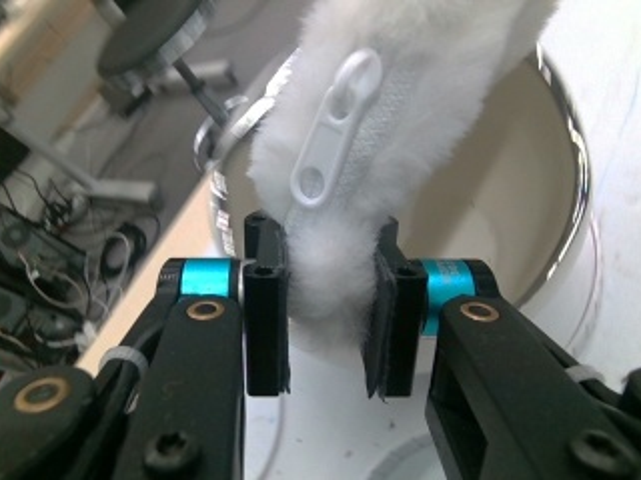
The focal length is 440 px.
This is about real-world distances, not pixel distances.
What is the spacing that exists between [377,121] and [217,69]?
174.0cm

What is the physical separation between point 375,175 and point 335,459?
0.139 meters

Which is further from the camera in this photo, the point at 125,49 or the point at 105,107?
the point at 105,107

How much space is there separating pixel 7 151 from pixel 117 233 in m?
1.164

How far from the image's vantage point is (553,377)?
0.061 meters

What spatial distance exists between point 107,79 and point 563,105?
38.80 inches

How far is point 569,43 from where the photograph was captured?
0.874 ft

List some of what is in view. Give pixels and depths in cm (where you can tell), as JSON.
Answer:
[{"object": "fluffy pouch", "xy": [399, 111]}, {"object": "bowl", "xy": [555, 201], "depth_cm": 15.5}]

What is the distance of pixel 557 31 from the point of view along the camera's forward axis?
27.5 cm

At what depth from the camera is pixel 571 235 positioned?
0.135 meters

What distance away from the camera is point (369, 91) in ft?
0.304

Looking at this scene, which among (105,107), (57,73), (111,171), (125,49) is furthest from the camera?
(105,107)

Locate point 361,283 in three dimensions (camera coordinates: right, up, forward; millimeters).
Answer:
(9, -10, 98)

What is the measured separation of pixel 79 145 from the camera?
1958mm

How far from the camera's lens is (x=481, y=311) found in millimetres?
77

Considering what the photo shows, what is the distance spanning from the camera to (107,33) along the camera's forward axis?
1582mm

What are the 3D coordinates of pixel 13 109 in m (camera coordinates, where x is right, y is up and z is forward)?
(-1.075, 0.460, 1.415)

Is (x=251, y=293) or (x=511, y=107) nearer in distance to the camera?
(x=251, y=293)
